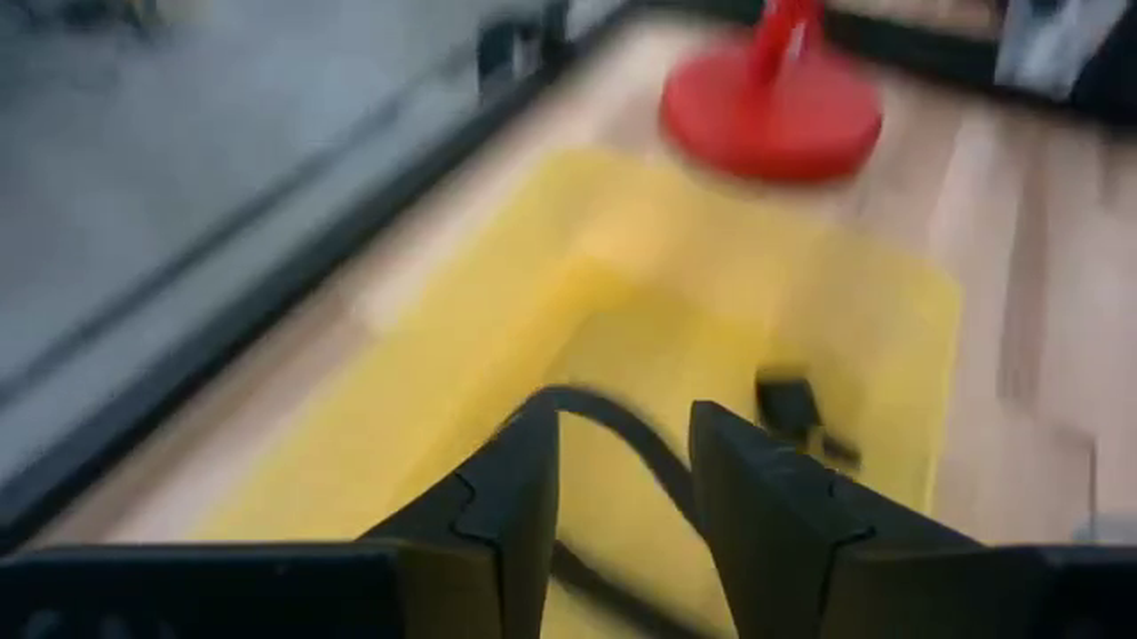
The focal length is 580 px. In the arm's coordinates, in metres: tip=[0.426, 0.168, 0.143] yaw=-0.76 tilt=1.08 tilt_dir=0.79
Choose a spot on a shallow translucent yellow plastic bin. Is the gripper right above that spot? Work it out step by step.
Shallow translucent yellow plastic bin: at (642, 286)
Spot straight below the gripper: (589, 616)
Error right in the picture: about 0.030 m
Error up in the picture: about 0.162 m
Picture right, in the arm's axes = (cos(yaw), sin(yaw)) = (cos(-0.76), sin(-0.76)) = (0.725, -0.689)
Picture up, in the arm's axes = (-sin(yaw), cos(yaw)) = (0.689, 0.725)
Move = error right * picture right + error up * picture up = 0.030 * (0.725, -0.689) + 0.162 * (0.689, 0.725) = (0.133, 0.097) m
Goal = tip + move = (0.426, 0.168) + (0.133, 0.097) = (0.559, 0.265) m
Length of the move = sqrt(0.133^2 + 0.097^2) = 0.165 m
Lined up (within 0.02 m)? 0.165 >= 0.02, so no
